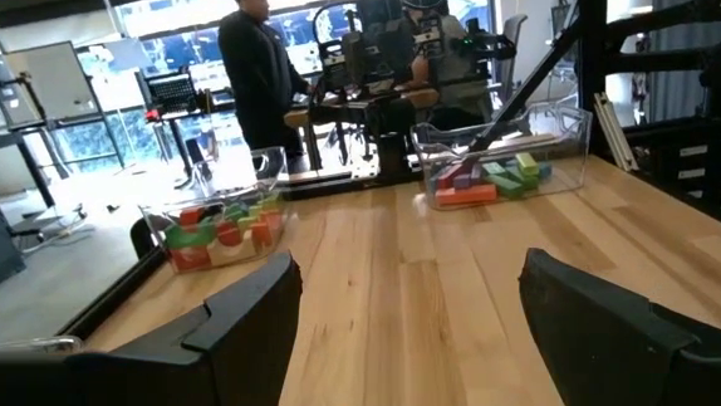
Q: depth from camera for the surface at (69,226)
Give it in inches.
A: 145.6 inches
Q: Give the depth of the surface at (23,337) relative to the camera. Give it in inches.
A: 84.9 inches
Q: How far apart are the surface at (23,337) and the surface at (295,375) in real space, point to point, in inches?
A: 100.2 inches
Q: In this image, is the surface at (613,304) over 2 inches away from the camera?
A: yes
